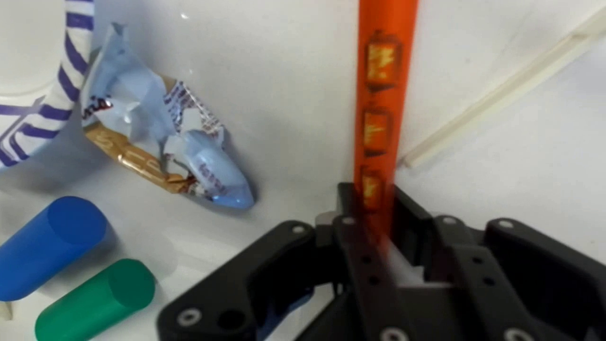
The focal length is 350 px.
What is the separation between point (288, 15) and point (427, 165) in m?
0.092

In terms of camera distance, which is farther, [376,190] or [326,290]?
[326,290]

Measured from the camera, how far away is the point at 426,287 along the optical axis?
0.316 feet

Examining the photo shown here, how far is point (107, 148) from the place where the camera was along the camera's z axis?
0.141 metres

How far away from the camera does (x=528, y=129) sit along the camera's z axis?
15.3 cm

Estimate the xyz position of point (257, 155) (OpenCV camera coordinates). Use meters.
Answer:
(-0.023, -0.008, 0.170)

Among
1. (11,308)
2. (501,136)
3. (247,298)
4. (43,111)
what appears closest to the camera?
(247,298)

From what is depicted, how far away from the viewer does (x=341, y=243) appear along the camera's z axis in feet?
0.355

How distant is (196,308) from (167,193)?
11.0cm

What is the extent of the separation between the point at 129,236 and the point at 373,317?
164 millimetres

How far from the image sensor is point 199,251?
192 mm

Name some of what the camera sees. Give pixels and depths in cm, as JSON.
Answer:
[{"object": "orange stick", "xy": [382, 90], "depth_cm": 14.2}]

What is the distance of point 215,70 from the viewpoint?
0.159 metres

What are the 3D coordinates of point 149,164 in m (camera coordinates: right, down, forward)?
(-0.064, -0.003, 0.143)

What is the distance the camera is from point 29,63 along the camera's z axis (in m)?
0.167

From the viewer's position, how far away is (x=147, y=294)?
190mm

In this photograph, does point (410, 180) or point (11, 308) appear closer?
point (410, 180)

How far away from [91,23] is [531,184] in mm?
193
